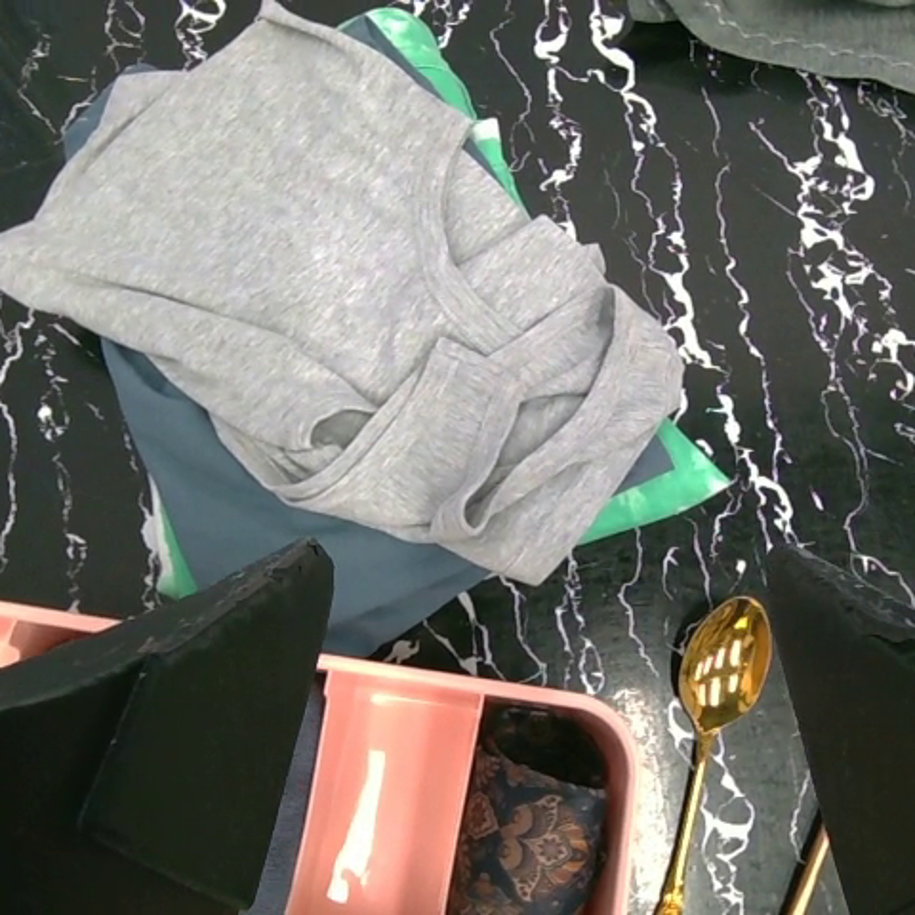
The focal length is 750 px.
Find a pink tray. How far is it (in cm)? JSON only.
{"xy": [397, 742], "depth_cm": 34.4}
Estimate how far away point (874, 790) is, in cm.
10.2
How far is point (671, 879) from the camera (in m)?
0.346
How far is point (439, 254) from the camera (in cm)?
36.1
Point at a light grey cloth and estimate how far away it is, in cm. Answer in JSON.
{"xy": [418, 361], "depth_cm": 35.2}
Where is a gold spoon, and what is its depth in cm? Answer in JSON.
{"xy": [727, 656], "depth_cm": 35.1}
